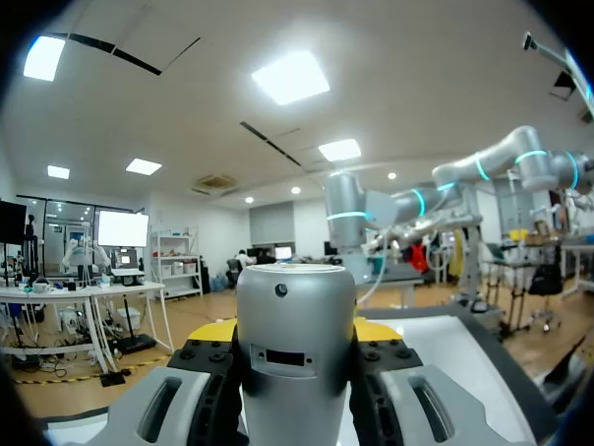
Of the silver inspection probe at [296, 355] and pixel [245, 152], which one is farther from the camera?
pixel [245, 152]
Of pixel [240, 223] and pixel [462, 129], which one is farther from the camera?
pixel [240, 223]
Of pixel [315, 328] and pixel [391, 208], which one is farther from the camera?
pixel [391, 208]
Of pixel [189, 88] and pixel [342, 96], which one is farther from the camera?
pixel [342, 96]
